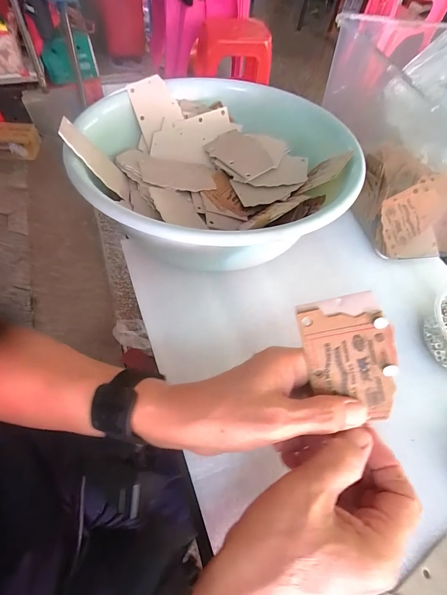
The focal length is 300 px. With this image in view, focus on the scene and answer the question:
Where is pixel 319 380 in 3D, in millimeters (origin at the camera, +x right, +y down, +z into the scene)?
(64, 58, 206)

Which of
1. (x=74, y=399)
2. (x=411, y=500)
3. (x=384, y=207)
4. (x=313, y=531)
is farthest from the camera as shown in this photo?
(x=384, y=207)

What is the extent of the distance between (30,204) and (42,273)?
39.7 centimetres

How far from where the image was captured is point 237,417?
177 mm

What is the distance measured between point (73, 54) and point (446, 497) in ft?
6.898

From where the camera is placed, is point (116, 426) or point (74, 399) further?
point (74, 399)

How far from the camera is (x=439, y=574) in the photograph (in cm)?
21.8

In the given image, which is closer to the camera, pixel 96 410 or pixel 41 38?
pixel 96 410

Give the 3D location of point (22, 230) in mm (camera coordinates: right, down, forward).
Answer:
(-920, -299, 1307)

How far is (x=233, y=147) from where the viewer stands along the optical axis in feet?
1.308

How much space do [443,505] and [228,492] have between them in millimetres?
176

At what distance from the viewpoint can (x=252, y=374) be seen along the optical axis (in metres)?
0.195

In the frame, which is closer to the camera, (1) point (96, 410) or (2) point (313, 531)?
(2) point (313, 531)

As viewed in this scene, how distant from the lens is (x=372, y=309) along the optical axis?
0.664 ft

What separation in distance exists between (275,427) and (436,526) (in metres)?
0.182

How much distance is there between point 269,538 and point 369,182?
37.4cm

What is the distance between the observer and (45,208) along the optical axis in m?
1.349

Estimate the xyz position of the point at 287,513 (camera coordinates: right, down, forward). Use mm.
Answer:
(33, 115, 155)

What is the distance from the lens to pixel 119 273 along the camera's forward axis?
1245 millimetres

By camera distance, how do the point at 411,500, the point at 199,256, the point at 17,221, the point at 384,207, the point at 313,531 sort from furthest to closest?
the point at 17,221 > the point at 384,207 > the point at 199,256 > the point at 411,500 > the point at 313,531

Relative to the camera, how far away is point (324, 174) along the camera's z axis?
0.350 metres

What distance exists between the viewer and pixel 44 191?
1388 mm

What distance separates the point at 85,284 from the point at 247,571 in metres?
1.216
